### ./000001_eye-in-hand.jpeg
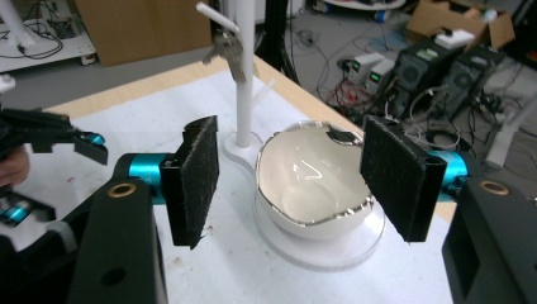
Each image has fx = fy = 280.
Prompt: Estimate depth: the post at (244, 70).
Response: Seen from the camera, the post at (244, 70) lies at a depth of 31.6 cm.

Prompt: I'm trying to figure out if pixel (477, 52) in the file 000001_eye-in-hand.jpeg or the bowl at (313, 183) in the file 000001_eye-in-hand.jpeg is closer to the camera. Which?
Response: Comparing pixel (477, 52) in the file 000001_eye-in-hand.jpeg with the bowl at (313, 183) in the file 000001_eye-in-hand.jpeg, the nearer to the camera is the bowl at (313, 183) in the file 000001_eye-in-hand.jpeg.

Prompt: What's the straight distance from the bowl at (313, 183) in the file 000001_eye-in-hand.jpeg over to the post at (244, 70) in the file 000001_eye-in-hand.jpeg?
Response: The real-world distance between the bowl at (313, 183) in the file 000001_eye-in-hand.jpeg and the post at (244, 70) in the file 000001_eye-in-hand.jpeg is approximately 16.1 cm.

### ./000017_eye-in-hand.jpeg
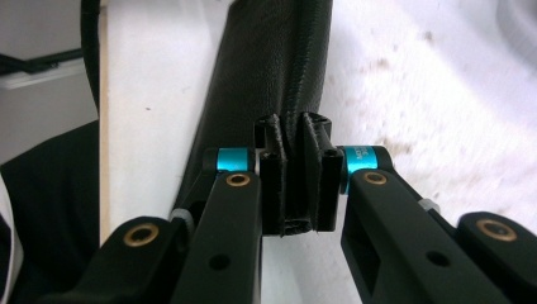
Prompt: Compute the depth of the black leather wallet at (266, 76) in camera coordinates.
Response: As far as I can tell, the black leather wallet at (266, 76) is 14.2 cm from the camera.

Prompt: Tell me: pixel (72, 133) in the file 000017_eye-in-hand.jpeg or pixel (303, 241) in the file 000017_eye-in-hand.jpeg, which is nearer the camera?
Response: Looking at pixel (72, 133) in the file 000017_eye-in-hand.jpeg and pixel (303, 241) in the file 000017_eye-in-hand.jpeg, what sits nearer the lens is pixel (303, 241) in the file 000017_eye-in-hand.jpeg.

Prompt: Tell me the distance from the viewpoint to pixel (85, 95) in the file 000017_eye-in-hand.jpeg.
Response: As far as I can tell, pixel (85, 95) in the file 000017_eye-in-hand.jpeg is 114.0 cm from the camera.

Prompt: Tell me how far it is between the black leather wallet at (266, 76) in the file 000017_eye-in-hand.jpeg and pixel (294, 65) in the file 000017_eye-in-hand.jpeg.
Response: distance from the black leather wallet at (266, 76) in the file 000017_eye-in-hand.jpeg to pixel (294, 65) in the file 000017_eye-in-hand.jpeg is roughly 1.8 cm

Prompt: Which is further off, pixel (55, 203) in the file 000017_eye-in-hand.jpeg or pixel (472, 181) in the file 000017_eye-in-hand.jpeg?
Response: Of pixel (55, 203) in the file 000017_eye-in-hand.jpeg and pixel (472, 181) in the file 000017_eye-in-hand.jpeg, the one farther from the camera is pixel (55, 203) in the file 000017_eye-in-hand.jpeg.

